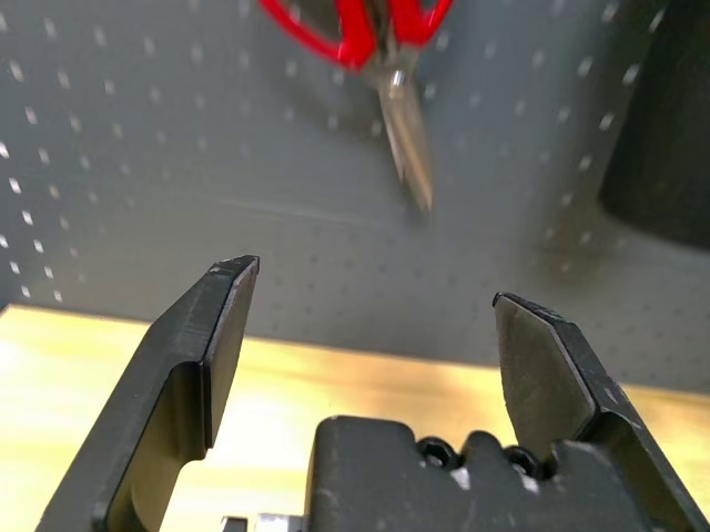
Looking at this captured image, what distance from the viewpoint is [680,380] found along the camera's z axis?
1.142 ft

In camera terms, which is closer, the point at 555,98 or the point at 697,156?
the point at 697,156

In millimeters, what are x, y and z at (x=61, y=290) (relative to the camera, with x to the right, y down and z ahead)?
(-206, 15, 310)

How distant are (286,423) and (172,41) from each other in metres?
0.239

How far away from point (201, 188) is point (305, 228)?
6.6 centimetres

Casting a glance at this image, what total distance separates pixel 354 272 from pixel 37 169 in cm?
19.8

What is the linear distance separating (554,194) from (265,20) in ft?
0.594

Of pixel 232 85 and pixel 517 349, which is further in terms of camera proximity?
pixel 232 85

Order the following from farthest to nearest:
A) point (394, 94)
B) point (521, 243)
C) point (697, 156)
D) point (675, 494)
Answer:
point (521, 243)
point (394, 94)
point (697, 156)
point (675, 494)

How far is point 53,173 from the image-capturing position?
254 mm

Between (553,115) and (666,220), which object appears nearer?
(666,220)

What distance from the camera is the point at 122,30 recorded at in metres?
0.207

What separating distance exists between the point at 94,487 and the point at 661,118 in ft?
0.599

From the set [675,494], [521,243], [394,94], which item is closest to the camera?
[675,494]

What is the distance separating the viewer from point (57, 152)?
246 millimetres

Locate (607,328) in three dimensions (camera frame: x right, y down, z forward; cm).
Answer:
(18.8, 4.3, 31.8)

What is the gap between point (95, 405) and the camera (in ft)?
1.026

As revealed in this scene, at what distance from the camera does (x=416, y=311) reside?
0.313 m

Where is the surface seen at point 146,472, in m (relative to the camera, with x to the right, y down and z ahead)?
(-0.032, 0.032, 0.068)

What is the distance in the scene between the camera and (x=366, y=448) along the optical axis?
0.202 ft

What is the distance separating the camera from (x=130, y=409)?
0.069 metres

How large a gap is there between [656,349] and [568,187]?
171mm

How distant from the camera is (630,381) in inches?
13.75
